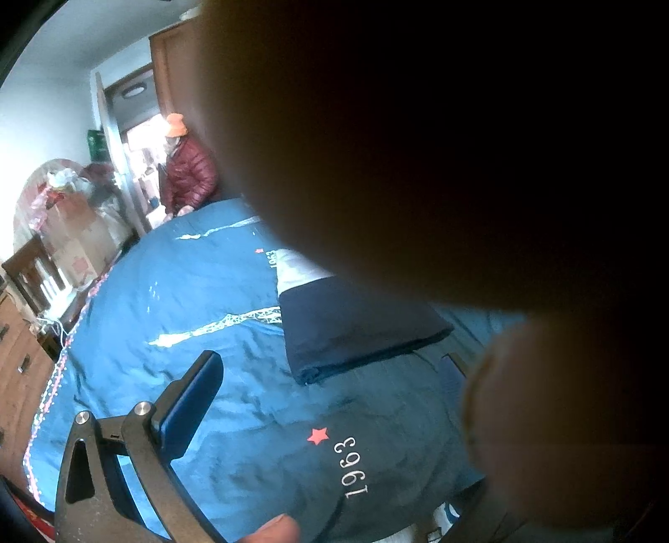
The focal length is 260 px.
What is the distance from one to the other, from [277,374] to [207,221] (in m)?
0.912

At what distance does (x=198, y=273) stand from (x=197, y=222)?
529 millimetres

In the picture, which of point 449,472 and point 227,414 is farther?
point 227,414

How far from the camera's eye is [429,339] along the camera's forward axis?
1.258ft

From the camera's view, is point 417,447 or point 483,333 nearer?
point 417,447

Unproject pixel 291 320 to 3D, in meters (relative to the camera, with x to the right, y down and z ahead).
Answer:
(-0.074, 0.074, 0.447)

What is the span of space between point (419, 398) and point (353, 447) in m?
0.112

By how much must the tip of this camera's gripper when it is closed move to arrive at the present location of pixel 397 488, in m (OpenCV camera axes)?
(0.074, 0.206, 0.085)

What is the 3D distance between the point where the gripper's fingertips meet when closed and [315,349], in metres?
0.262

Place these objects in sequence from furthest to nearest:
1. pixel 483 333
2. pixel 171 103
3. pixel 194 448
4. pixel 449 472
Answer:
pixel 171 103 → pixel 483 333 → pixel 194 448 → pixel 449 472

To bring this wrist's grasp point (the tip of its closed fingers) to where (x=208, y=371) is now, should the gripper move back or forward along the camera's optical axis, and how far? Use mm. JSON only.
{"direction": "back", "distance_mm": 43}

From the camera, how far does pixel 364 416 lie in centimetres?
30.4

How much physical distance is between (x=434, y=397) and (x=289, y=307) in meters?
0.298

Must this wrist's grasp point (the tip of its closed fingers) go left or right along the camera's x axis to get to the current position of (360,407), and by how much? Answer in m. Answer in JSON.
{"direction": "right", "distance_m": 0.037}

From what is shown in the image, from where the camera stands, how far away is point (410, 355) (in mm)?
373

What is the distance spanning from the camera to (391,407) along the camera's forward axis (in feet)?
1.012

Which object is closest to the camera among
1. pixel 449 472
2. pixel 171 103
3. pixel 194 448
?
pixel 449 472

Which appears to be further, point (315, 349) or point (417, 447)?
point (315, 349)

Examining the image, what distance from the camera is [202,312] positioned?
52.8cm

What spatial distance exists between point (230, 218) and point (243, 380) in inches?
32.33

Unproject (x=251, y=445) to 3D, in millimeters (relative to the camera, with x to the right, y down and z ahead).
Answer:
(-109, 224, 281)

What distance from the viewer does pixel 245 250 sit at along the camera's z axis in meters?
0.732

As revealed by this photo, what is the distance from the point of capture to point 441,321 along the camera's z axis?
39.7 centimetres

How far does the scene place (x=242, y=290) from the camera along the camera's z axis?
576 millimetres

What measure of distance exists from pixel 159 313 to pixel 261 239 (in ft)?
1.254

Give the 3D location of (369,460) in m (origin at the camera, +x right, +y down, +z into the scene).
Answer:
(0.044, 0.217, 0.250)

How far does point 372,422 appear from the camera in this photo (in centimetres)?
29.4
